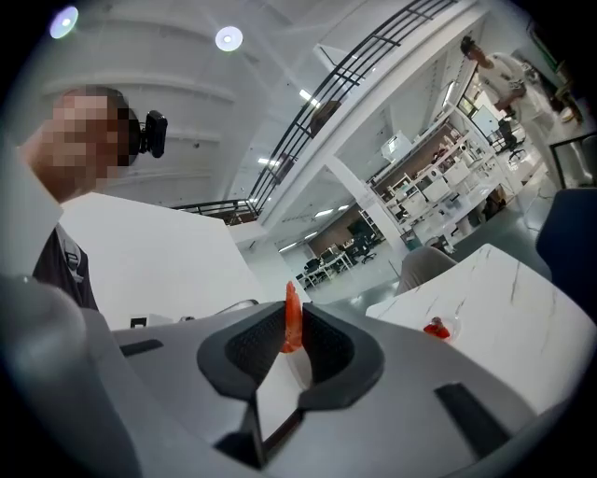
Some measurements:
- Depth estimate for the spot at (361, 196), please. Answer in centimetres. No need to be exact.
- 208cm.
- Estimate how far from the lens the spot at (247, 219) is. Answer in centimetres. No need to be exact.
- 422cm.
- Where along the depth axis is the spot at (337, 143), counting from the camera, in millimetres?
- 2054mm.
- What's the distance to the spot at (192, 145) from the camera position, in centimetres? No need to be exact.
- 336cm.
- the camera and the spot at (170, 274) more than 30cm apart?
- Yes.
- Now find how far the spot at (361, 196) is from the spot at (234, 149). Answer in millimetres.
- 4467mm.
